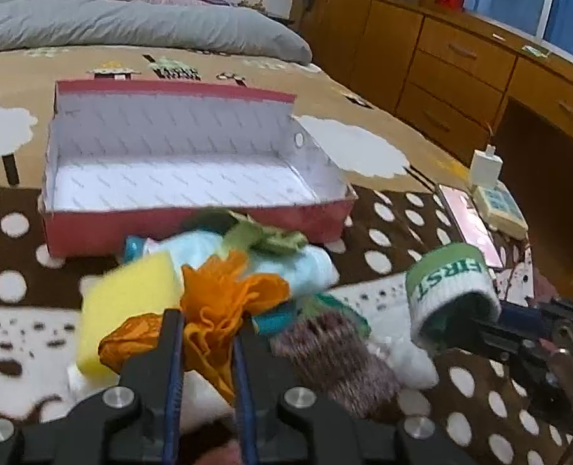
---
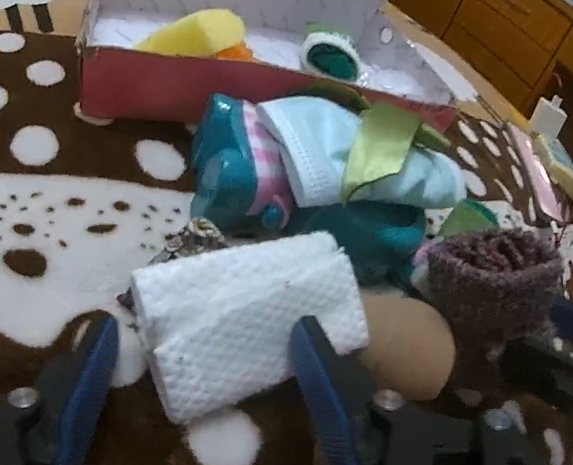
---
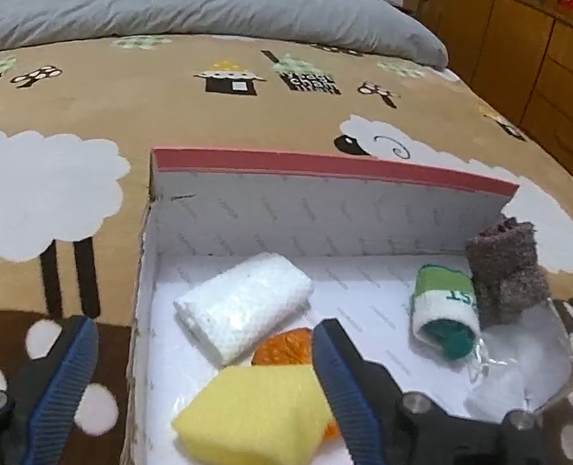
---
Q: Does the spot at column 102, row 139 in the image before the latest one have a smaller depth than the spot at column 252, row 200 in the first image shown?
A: yes
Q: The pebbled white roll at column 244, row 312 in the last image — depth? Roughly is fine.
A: around 0.22m
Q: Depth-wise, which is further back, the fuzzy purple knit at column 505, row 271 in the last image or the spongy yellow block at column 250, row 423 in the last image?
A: the fuzzy purple knit
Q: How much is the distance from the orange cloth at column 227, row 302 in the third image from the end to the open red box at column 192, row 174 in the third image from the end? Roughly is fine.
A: around 0.31m
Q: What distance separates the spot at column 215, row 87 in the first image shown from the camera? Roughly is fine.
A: around 0.40m
